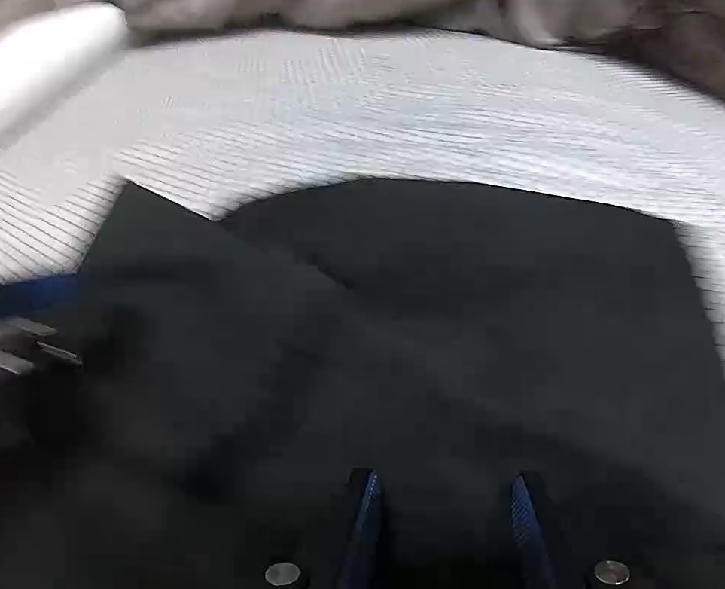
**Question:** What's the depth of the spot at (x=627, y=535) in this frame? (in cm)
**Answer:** 10.1

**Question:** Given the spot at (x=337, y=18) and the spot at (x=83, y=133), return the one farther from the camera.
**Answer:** spot at (x=337, y=18)

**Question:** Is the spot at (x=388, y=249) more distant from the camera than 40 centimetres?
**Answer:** No.

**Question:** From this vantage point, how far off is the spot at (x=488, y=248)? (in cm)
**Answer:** 19.3

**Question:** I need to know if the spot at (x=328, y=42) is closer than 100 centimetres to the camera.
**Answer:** Yes.

